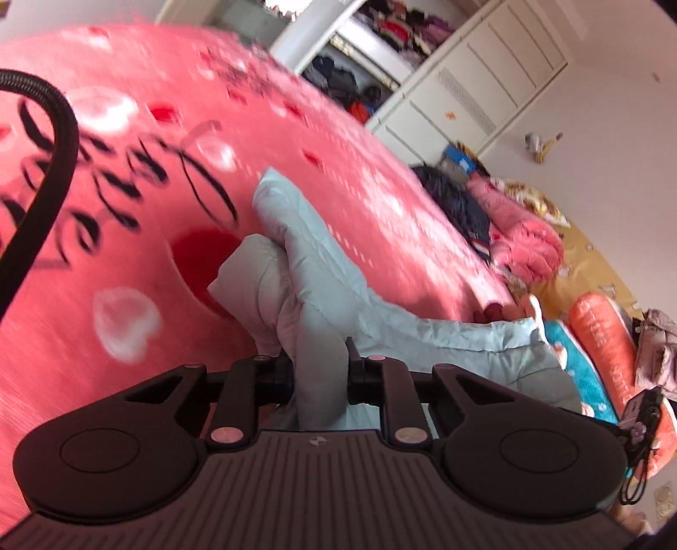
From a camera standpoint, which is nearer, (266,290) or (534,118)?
(266,290)

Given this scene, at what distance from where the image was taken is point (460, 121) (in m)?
2.15

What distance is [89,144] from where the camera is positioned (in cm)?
20.4

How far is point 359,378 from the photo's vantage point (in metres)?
0.10

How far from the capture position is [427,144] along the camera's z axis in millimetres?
2303

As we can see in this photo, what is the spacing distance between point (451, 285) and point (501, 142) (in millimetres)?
2320

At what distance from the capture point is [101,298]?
0.15 meters

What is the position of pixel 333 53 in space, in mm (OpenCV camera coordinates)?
(76, -1733, 2014)

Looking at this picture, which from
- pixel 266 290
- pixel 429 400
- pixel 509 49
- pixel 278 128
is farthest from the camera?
pixel 509 49

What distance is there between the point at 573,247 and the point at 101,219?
1.85 metres

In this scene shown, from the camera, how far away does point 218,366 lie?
7.18 inches

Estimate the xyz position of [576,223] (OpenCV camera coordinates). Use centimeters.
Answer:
(150.7, -30.6, 139.6)

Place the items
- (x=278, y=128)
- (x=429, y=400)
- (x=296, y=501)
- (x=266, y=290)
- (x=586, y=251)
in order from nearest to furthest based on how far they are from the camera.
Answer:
(x=296, y=501) < (x=429, y=400) < (x=266, y=290) < (x=278, y=128) < (x=586, y=251)

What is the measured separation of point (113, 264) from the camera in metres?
0.17

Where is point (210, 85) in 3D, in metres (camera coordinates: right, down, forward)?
(-0.206, -0.346, 0.472)

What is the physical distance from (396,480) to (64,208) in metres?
0.24

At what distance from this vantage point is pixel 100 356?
0.13m

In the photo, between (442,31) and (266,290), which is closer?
(266,290)

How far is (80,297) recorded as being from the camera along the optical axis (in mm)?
141

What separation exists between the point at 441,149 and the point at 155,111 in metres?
2.48

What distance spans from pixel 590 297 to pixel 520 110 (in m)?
2.10

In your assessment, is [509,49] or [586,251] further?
[509,49]

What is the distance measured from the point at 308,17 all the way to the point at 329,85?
2.303 feet
